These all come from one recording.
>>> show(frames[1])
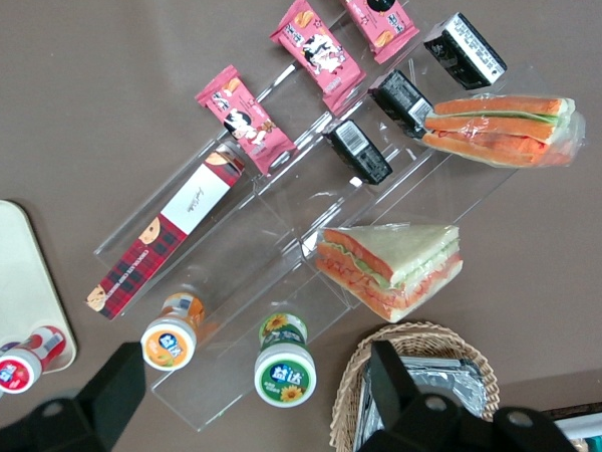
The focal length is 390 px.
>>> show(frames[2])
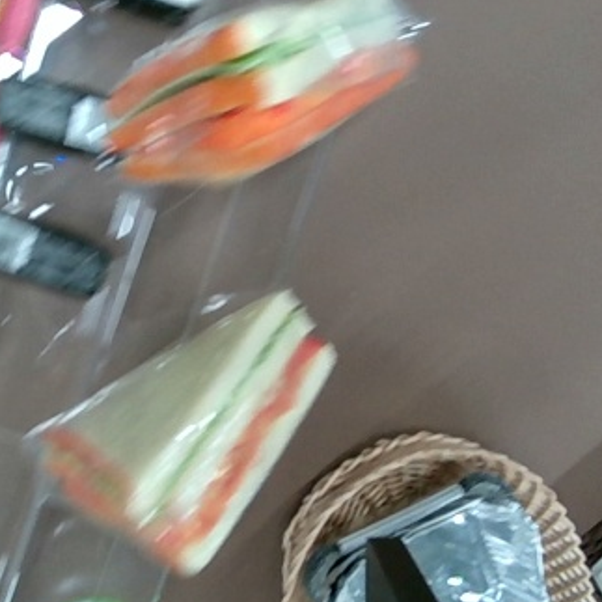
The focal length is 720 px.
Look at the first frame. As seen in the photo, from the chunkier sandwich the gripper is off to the left.
